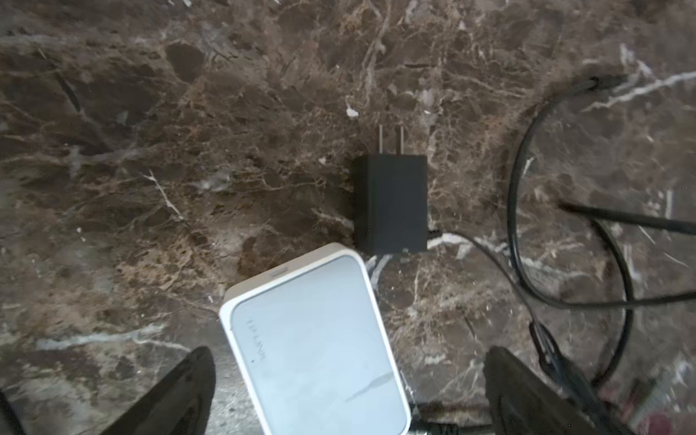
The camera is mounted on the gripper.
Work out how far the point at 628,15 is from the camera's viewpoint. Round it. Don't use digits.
twenty-three centimetres
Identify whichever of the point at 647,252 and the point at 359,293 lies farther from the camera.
the point at 647,252
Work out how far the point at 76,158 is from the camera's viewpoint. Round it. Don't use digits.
twelve centimetres
